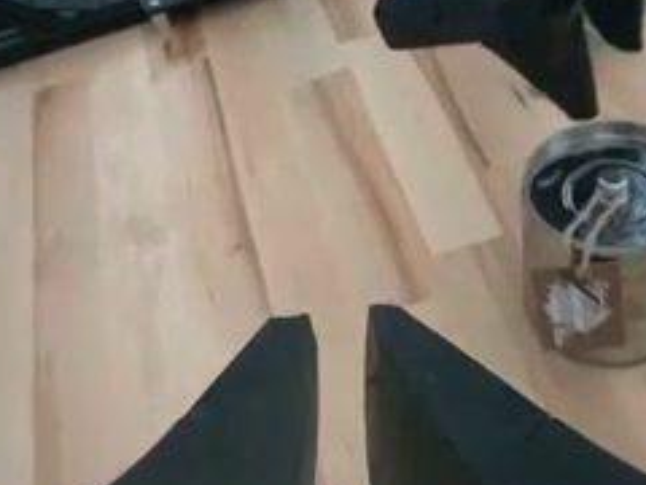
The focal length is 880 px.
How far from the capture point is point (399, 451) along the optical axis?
91 mm

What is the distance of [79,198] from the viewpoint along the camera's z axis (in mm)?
568

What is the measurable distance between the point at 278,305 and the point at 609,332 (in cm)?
17.5

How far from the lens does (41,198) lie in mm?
575

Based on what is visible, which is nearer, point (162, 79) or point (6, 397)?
point (6, 397)

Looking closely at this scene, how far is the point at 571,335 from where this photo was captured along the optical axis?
1.307ft

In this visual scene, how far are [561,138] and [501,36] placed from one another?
0.421ft

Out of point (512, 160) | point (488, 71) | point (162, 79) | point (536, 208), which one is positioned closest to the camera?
point (536, 208)

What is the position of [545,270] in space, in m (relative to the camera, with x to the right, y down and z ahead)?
(0.095, 0.012, 0.386)

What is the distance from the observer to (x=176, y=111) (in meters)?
0.606

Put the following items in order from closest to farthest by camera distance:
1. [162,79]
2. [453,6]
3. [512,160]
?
[453,6], [512,160], [162,79]

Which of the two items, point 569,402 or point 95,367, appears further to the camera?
point 95,367

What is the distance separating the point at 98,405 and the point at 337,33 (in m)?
0.318

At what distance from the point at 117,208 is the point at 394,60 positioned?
21.3 centimetres

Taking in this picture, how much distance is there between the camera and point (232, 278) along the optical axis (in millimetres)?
501

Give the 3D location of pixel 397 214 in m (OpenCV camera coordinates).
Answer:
(0.042, -0.017, 0.511)

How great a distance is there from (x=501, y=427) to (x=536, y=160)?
0.338 m

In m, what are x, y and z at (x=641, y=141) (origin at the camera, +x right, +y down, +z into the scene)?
(0.141, -0.045, 0.395)

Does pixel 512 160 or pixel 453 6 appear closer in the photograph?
pixel 453 6

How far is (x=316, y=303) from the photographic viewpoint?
1.580ft

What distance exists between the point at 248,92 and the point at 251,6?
103mm

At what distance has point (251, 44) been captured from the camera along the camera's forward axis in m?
0.640

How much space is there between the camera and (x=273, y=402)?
77mm
